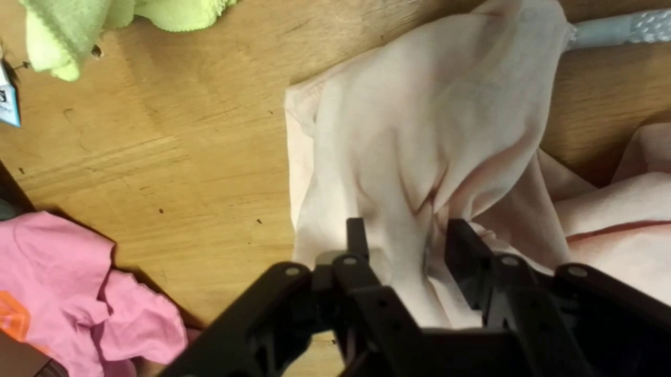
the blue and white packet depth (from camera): 316 millimetres
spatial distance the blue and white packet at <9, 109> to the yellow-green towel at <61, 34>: 213 millimetres
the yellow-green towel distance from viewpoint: 166 millimetres
